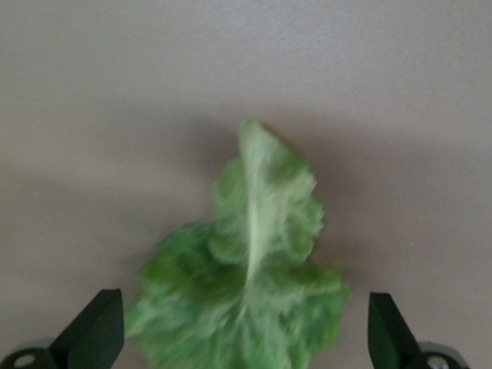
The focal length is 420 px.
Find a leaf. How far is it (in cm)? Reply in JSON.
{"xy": [232, 313], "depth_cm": 23.0}
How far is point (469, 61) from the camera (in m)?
0.21
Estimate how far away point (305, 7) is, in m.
0.21
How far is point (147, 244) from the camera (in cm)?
23.8
